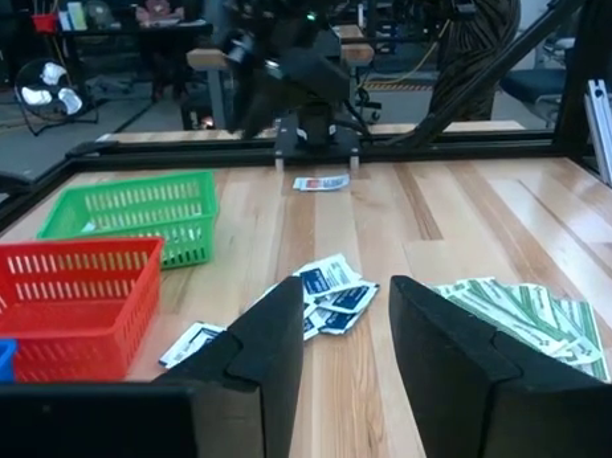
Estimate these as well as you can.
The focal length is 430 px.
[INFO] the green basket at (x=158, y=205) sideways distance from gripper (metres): 0.180 left
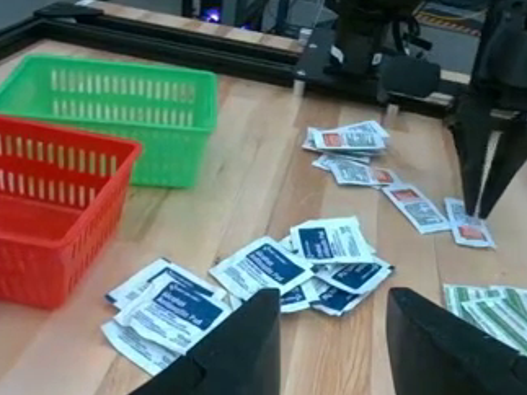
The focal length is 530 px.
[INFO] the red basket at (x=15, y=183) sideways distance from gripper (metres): 0.196 left
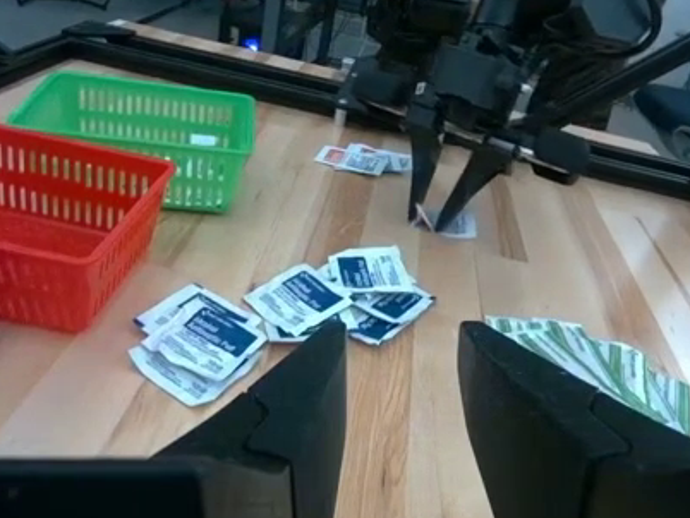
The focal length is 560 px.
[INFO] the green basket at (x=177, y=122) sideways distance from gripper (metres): 0.159 left
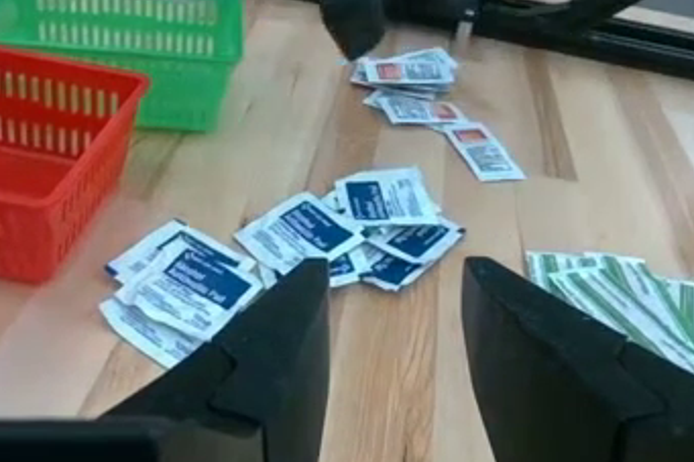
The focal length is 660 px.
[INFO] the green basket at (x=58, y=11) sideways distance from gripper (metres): 0.201 left
